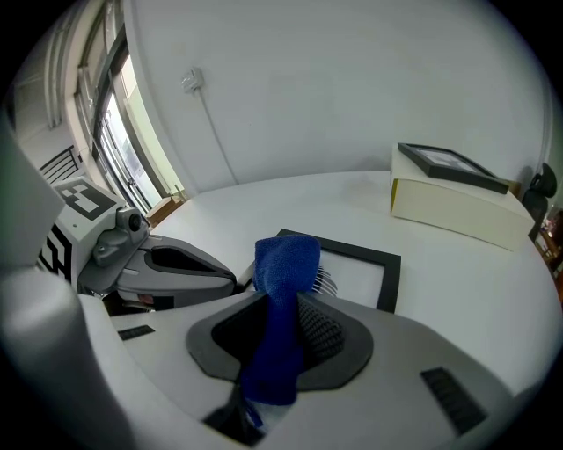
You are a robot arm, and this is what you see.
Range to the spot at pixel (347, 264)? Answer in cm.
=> Roughly 12.6 centimetres from the viewpoint.
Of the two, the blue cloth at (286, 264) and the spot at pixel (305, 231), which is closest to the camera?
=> It looks like the blue cloth at (286, 264) is nearer.
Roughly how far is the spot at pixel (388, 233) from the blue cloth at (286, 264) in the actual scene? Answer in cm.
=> The distance is about 14.3 centimetres.
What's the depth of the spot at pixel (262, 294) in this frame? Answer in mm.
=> Maybe 95 millimetres.
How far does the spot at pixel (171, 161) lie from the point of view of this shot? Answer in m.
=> Around 0.556 metres.
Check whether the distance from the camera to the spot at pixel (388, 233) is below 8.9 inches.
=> yes
